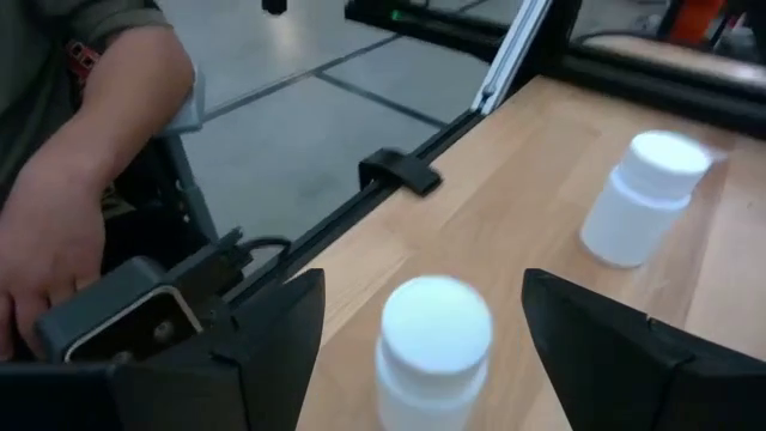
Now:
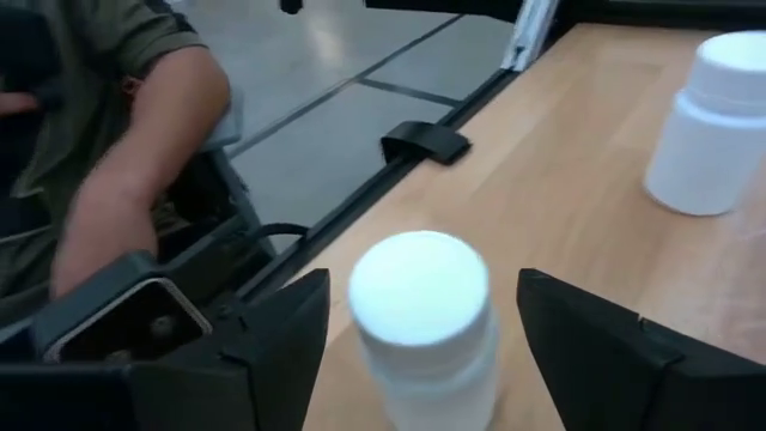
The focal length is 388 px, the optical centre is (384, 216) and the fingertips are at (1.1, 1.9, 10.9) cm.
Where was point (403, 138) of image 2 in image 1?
[380, 164]
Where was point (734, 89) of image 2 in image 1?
[653, 178]
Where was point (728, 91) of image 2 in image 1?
[649, 179]
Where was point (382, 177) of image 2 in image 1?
[361, 200]
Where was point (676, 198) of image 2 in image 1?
[603, 251]
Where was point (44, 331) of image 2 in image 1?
[57, 333]
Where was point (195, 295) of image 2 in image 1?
[194, 302]
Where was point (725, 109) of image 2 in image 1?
[645, 192]
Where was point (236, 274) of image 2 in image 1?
[227, 283]
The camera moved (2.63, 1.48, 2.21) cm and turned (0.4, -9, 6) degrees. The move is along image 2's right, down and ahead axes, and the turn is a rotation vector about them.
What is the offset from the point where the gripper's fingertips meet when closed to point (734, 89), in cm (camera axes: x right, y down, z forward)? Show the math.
Match in image 1: (653, 178)
Lens distortion: small
Without the rotation = (653, 178) rotated by (-0.4, 9, -6) degrees = (748, 141)
Shift in y = 141 - 89 = 52 px
Pixels from centre = 141 - 216 = -75 px
Depth = (focal length * move down - pixels from centre * move ahead) / shift = (388 * 1.48 - (-75) * 2.21) / 52 = (574.24 - (-165.75)) / 52 = 739.99 / 52 = 14.2 cm
Right of the camera: about 13.0 cm
Down from the camera: about -4.7 cm
From the fingertips = (right, down, depth) - fingertips = (13.0, -4.7, 14.2) - (1.1, 1.9, 10.9) = (11.9, -6.6, 3.3) cm
If I closed now, would that point be between the fingertips? no
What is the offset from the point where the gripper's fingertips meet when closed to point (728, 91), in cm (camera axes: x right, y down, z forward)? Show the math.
Match in image 1: (649, 179)
Lens distortion: small
Without the rotation = (649, 179) rotated by (-0.4, 9, -6) degrees = (743, 142)
Shift in y = 142 - 91 = 51 px
Pixels from centre = 142 - 216 = -74 px
Depth = (focal length * move down - pixels from centre * move ahead) / shift = (388 * 1.48 - (-74) * 2.21) / 51 = (574.24 - (-163.54)) / 51 = 737.78 / 51 = 14.5 cm
Right of the camera = (x - centre x) * depth / focal length = (728 - 384) * 14.5 / 388 = 12.9 cm
Down from the camera = (y - centre y) * depth / focal length = (91 - 216) * 14.5 / 388 = -4.7 cm
From the fingertips = (right, down, depth) - fingertips = (12.9, -4.7, 14.5) - (1.1, 1.9, 10.9) = (11.8, -6.6, 3.6) cm
If I closed now, would that point be between the fingertips? no
